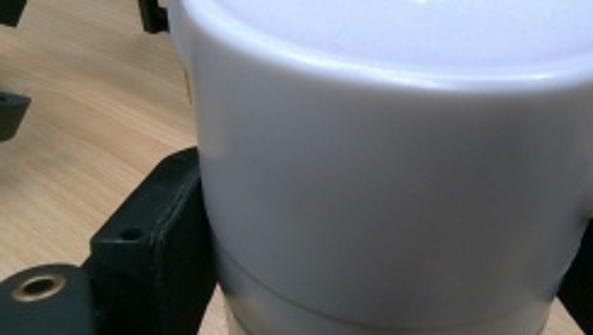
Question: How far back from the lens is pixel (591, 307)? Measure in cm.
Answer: 7.4cm

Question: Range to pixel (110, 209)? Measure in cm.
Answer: 21.9cm

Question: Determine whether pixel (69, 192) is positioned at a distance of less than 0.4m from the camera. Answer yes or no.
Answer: Yes

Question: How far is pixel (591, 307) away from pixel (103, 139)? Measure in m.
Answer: 0.233m

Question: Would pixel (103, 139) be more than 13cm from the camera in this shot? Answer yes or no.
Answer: Yes

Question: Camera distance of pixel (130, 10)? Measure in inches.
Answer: 15.4in

